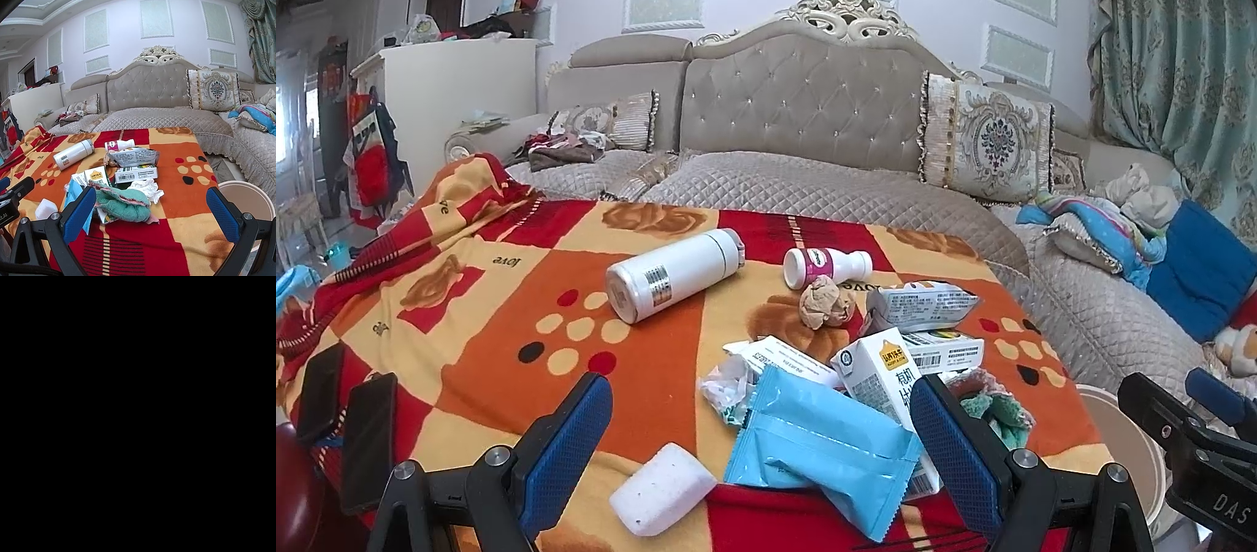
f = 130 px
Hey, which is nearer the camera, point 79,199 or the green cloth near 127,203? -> Point 79,199
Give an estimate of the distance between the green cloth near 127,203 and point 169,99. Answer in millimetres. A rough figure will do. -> About 1532 millimetres
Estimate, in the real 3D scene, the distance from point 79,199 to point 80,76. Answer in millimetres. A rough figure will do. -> About 2369 millimetres
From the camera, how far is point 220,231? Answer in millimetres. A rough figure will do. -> About 160 millimetres
